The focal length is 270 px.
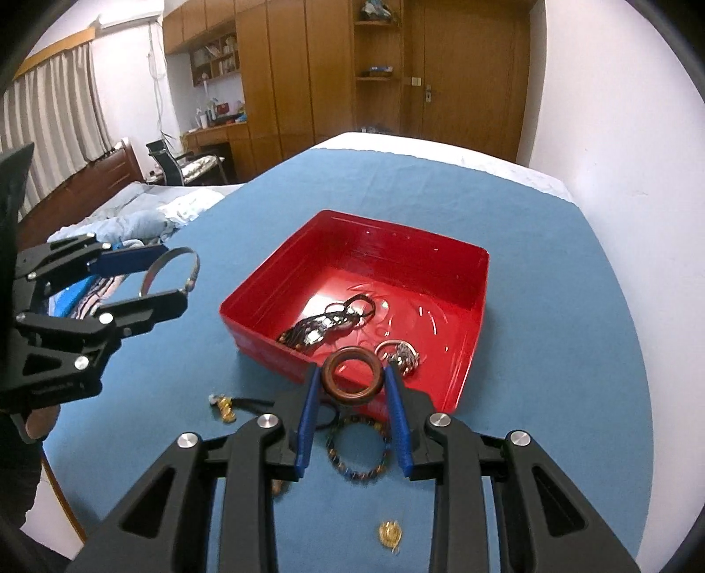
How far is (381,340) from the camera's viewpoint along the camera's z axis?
312 millimetres

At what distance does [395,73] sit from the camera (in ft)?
5.151

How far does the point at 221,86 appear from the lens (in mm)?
2251

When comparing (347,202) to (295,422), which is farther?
(347,202)

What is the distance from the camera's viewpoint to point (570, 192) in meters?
0.731

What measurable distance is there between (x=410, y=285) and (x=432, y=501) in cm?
27.5

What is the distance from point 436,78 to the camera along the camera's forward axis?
171.1cm

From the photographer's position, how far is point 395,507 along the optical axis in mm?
186

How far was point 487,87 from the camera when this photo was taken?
1.579 metres

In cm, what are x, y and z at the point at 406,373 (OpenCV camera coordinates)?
(5.6, 7.7, 27.7)

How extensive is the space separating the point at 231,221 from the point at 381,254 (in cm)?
34.8

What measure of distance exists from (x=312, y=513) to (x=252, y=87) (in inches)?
109.74

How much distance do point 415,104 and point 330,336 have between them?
8.401ft

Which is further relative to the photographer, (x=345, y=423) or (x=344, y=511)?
(x=345, y=423)

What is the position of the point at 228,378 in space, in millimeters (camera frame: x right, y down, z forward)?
(-144, 90, 280)

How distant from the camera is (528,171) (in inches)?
32.21

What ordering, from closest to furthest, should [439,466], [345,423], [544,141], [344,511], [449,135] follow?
[439,466] < [344,511] < [345,423] < [544,141] < [449,135]

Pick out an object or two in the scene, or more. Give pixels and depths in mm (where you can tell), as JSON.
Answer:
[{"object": "blue tablecloth", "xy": [550, 308], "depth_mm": 336}, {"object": "dark cord bracelet", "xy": [326, 329]}, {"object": "gold pendant", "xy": [390, 533]}, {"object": "gold charm", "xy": [224, 403], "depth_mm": 250}, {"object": "coloured bead bracelet", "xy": [352, 474]}, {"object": "bangle", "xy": [192, 264]}]
